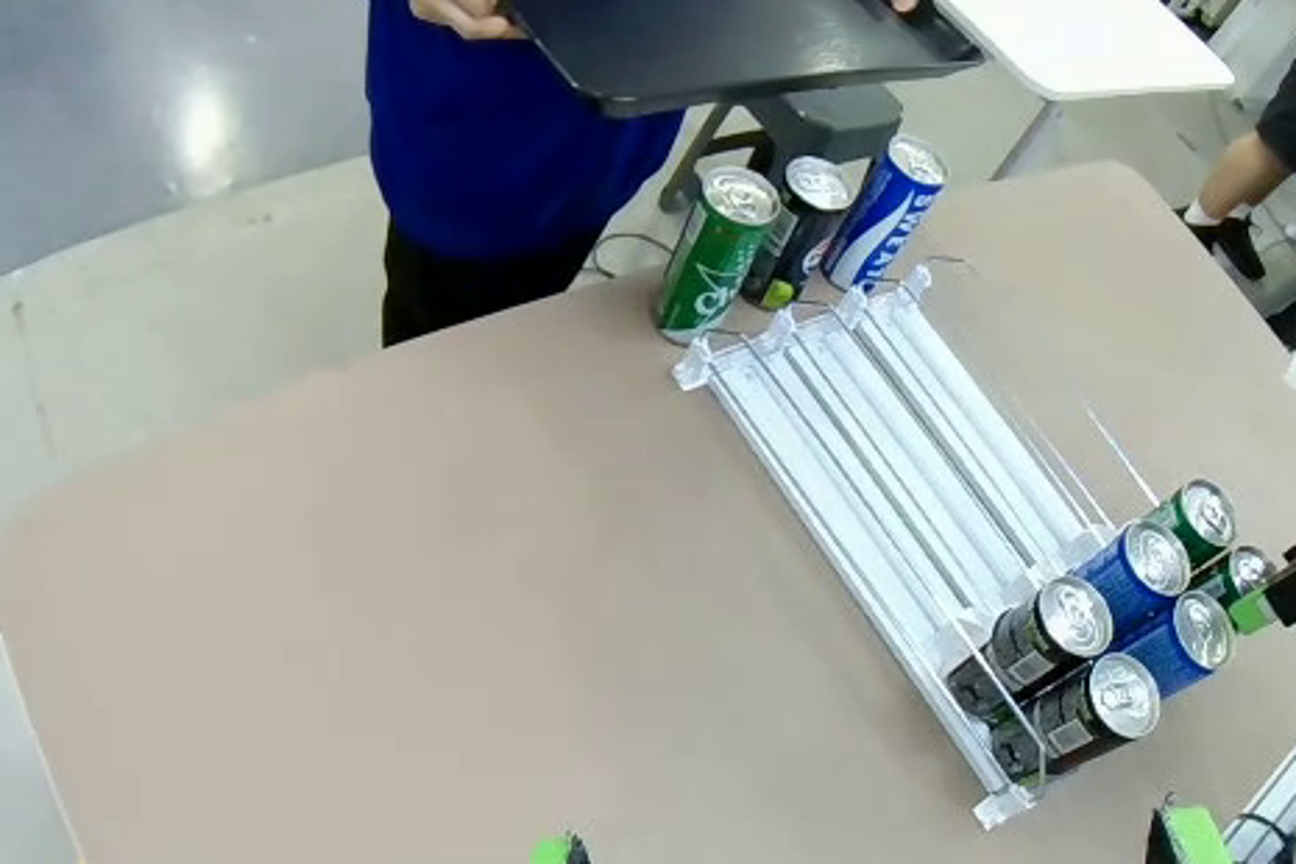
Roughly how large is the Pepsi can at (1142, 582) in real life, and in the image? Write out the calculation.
Actual span ~ 5.3 cm
Endpoints: (1112, 541), (1163, 611)
Span in the image = sqrt((1163 - 1112)**2 + (611 - 541)**2) = 87 px
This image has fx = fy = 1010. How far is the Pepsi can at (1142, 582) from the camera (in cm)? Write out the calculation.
Distance from the camera = focal length * actual span / span in the image = 1010 * 5.3 / 87 = 61.5 cm
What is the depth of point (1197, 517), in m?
0.627
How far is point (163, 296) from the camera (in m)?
1.481
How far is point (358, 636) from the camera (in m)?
0.533
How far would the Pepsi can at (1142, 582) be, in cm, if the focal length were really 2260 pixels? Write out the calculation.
Distance from the camera = focal length * actual span / span in the image = 2260 * 5.3 / 87 = 137.7 cm
